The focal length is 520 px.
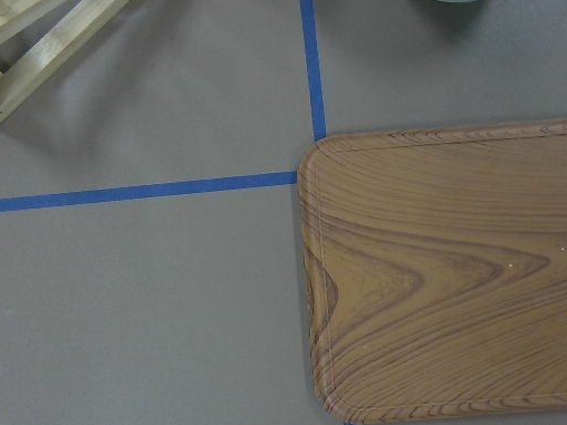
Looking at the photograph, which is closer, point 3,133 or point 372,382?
point 372,382

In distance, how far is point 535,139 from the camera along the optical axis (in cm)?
39.7

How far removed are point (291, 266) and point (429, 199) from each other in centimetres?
11.6

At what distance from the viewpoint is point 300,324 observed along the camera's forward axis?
0.396m

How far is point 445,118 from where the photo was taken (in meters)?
0.409

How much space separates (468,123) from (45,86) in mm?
337

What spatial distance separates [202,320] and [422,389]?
172mm

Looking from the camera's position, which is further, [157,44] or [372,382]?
[157,44]

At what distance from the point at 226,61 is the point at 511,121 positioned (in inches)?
9.08

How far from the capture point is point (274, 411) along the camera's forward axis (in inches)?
15.37

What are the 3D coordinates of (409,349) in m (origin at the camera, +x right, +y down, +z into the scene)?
(0.093, 0.102, 0.386)

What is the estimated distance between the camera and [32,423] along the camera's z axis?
392mm

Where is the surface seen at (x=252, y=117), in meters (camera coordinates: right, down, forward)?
(-0.024, -0.075, 0.412)

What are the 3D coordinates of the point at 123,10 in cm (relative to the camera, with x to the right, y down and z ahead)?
(-13.0, -16.4, 42.0)

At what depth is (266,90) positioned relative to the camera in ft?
1.356

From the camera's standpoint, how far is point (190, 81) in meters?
0.415

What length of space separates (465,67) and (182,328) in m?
0.302

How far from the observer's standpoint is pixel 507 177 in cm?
39.5

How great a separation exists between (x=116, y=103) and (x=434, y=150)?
252 millimetres

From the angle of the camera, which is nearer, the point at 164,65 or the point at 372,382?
the point at 372,382

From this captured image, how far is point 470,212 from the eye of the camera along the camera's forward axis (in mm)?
393
